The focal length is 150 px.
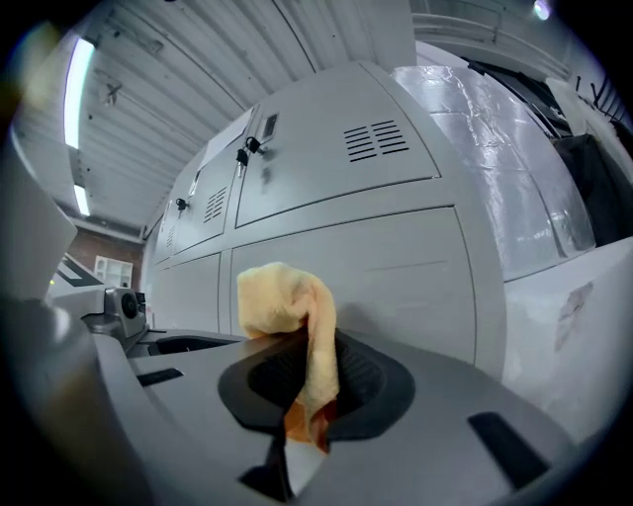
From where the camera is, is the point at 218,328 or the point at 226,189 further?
the point at 226,189

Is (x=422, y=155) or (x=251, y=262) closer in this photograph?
(x=422, y=155)

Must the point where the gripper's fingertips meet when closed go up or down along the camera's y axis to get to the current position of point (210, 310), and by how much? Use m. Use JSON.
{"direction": "down", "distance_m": 0.035}

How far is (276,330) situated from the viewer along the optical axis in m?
0.089

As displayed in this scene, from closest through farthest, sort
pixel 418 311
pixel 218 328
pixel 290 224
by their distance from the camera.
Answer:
pixel 418 311 < pixel 290 224 < pixel 218 328

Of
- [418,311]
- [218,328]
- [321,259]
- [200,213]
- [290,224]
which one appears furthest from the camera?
[200,213]

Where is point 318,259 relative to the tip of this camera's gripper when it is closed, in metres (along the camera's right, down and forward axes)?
(0.007, -0.048, 0.033)

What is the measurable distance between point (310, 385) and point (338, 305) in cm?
6.6

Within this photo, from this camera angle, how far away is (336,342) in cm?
9.5

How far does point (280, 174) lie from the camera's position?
0.188m

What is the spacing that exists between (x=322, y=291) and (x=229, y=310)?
15.0cm

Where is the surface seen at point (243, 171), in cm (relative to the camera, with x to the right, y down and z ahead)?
(-13.5, -14.9, 23.1)

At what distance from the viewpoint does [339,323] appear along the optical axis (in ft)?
0.394

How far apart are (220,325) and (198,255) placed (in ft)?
0.479

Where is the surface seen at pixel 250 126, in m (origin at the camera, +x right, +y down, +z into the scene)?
(-0.166, -0.311, 0.279)

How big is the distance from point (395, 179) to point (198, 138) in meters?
2.219

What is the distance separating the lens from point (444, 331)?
0.283 feet

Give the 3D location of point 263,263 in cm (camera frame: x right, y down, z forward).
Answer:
(-6.4, 1.0, 16.6)

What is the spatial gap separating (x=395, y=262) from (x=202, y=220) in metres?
0.347

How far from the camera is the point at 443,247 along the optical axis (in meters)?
0.099

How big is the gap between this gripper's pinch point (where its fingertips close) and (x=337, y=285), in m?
0.041

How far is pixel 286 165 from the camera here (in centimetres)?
18.8

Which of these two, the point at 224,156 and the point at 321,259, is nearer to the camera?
the point at 321,259

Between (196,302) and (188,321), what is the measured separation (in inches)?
2.32

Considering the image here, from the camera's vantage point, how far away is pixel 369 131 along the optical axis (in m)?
0.147

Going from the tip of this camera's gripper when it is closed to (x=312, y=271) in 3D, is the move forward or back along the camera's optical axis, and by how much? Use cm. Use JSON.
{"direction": "forward", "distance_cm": 3.4}

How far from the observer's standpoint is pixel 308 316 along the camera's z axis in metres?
0.099
